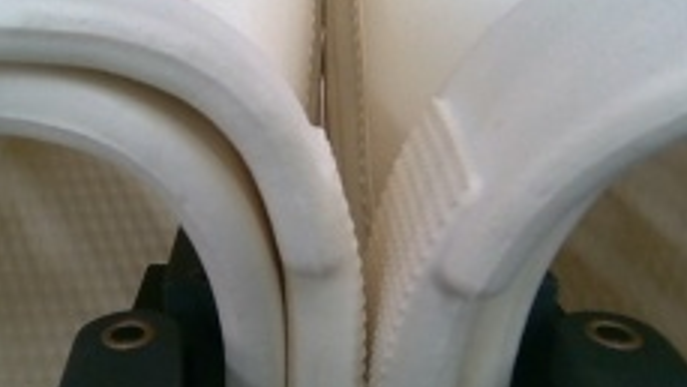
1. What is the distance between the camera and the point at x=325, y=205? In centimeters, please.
Approximately 6.6 centimeters.
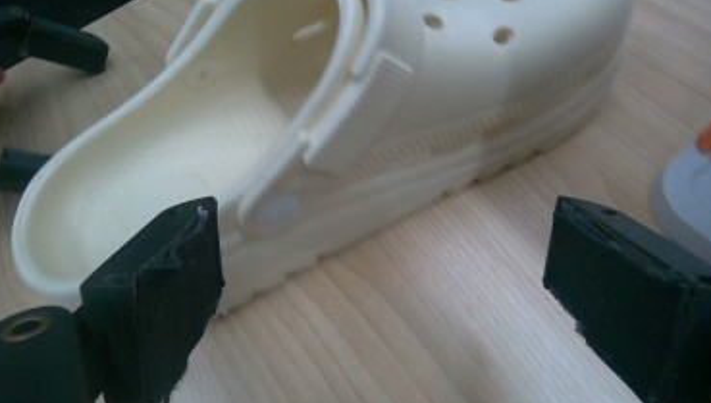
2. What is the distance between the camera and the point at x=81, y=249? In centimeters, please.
Approximately 16.5 centimeters.
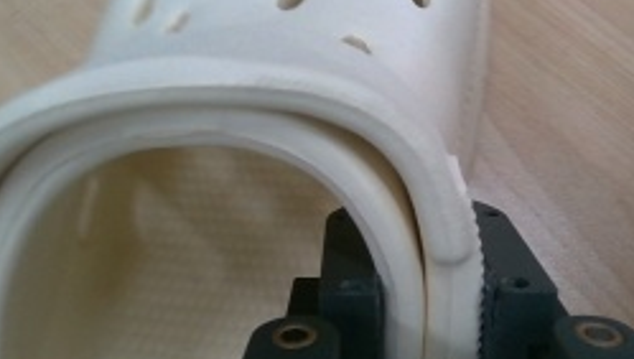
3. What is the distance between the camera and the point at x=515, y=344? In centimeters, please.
Approximately 7.3 centimeters.
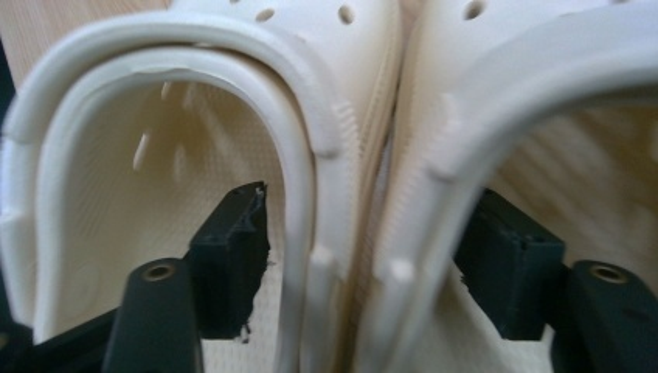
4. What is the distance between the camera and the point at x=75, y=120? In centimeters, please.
Approximately 7.4 centimeters.
